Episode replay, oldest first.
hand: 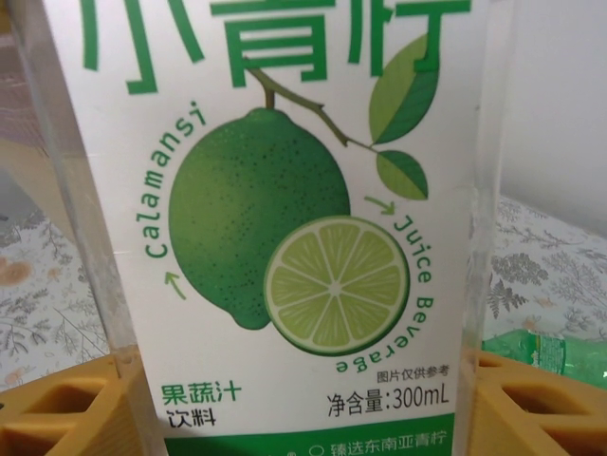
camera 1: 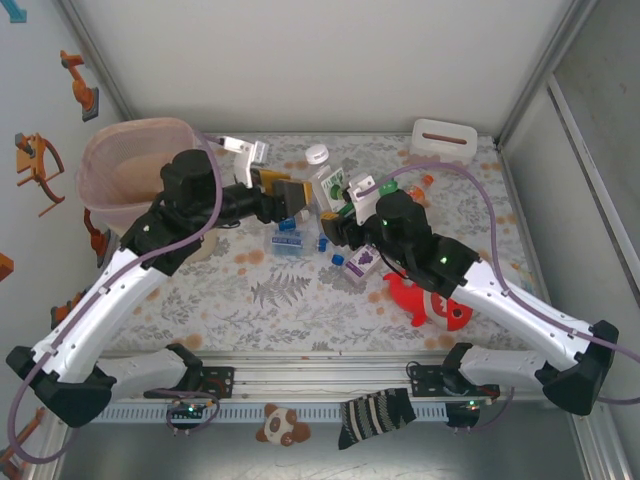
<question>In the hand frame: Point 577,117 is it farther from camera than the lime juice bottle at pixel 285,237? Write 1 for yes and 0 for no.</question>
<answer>1</answer>
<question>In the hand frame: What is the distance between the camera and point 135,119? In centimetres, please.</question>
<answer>4.7</answer>
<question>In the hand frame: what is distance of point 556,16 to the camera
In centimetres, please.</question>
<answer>45.2</answer>
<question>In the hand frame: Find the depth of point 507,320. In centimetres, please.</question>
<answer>43.8</answer>
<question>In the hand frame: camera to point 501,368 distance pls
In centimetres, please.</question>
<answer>7.6</answer>
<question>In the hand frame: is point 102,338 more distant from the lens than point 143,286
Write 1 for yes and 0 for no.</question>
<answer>1</answer>
